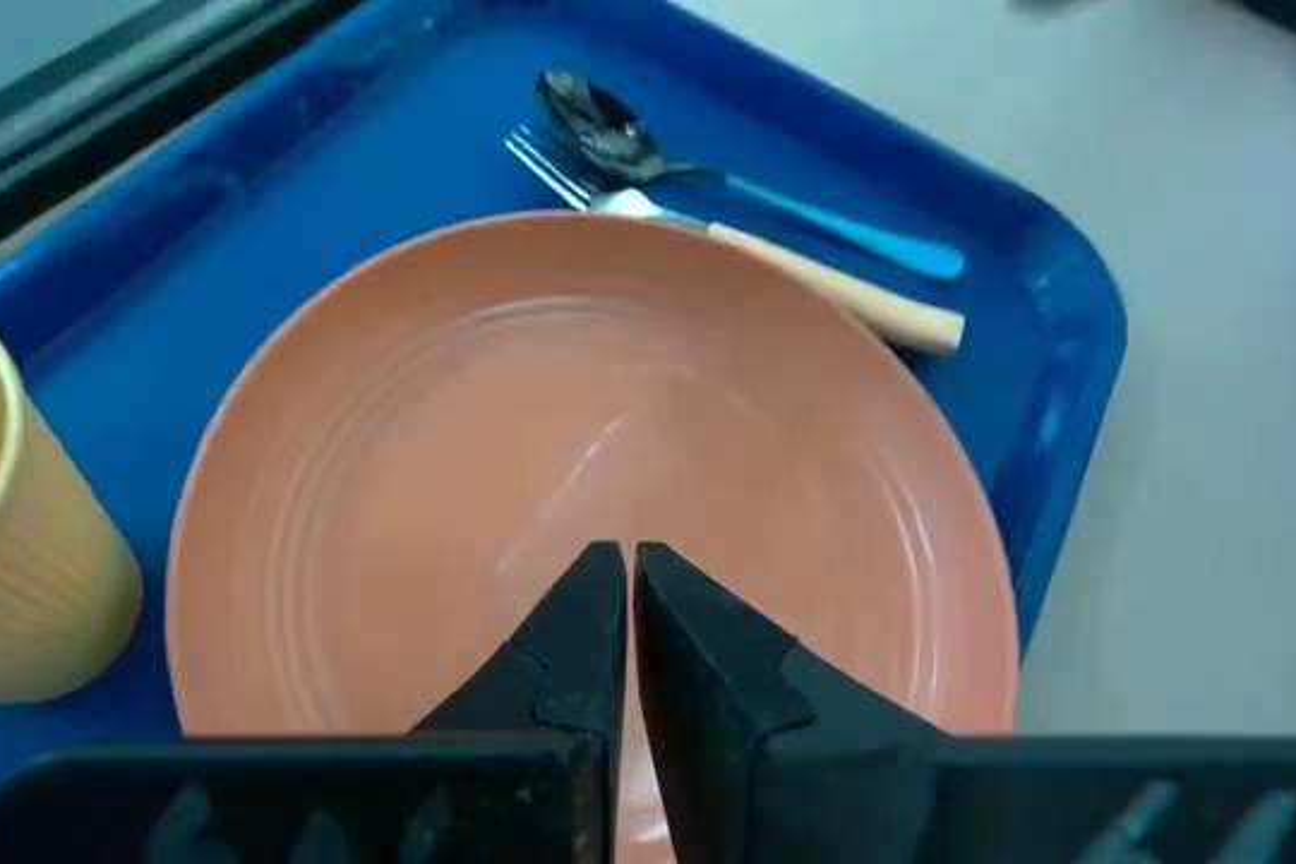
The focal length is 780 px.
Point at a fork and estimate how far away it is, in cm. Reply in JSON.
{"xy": [918, 325], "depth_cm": 32.0}
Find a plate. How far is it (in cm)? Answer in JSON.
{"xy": [565, 380], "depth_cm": 31.7}
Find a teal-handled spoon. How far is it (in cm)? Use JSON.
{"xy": [596, 123], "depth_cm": 35.0}
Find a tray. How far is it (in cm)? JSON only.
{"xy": [346, 157], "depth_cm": 35.0}
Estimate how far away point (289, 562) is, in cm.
27.0
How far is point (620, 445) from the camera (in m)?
0.310
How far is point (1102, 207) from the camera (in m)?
0.399
